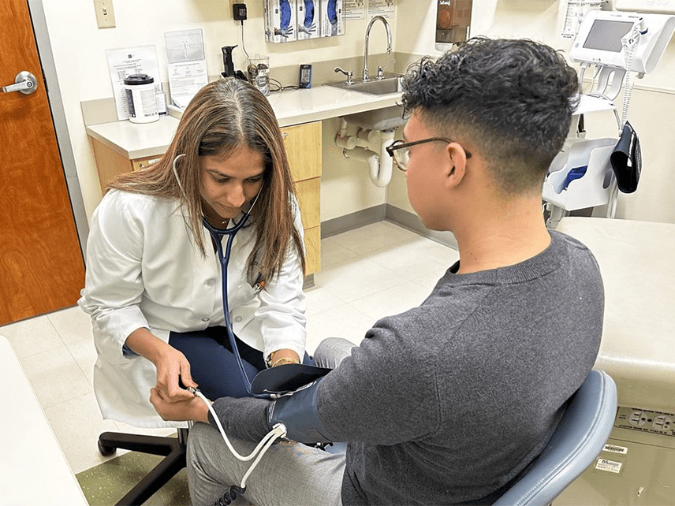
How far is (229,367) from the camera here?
1.39 meters

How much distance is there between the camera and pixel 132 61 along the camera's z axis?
7.92 feet

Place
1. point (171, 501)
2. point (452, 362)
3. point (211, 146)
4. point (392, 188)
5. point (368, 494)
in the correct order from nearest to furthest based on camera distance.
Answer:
point (452, 362), point (368, 494), point (211, 146), point (171, 501), point (392, 188)

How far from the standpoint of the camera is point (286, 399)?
0.96 m

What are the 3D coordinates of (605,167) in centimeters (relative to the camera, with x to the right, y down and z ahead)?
(94, -30, 208)

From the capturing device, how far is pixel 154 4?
2.40 meters

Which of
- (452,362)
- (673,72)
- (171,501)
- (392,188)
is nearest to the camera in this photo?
(452,362)

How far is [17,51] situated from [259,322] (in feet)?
4.93

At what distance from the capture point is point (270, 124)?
124cm

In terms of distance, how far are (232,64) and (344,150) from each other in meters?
0.82

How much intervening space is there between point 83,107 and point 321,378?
1868 millimetres

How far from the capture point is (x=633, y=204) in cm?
242

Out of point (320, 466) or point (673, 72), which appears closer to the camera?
point (320, 466)

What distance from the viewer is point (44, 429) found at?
32.9 inches

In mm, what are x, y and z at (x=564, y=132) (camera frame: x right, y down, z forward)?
(304, -161, 792)

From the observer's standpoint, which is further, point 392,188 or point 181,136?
point 392,188

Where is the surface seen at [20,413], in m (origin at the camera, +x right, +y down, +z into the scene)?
(-0.46, 0.23, 0.86)

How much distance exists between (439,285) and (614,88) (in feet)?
5.47

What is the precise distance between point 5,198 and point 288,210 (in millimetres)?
1513

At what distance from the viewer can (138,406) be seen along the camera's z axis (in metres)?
1.42

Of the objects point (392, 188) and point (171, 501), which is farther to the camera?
point (392, 188)

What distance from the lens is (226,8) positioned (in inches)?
103

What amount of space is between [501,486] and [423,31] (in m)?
2.70
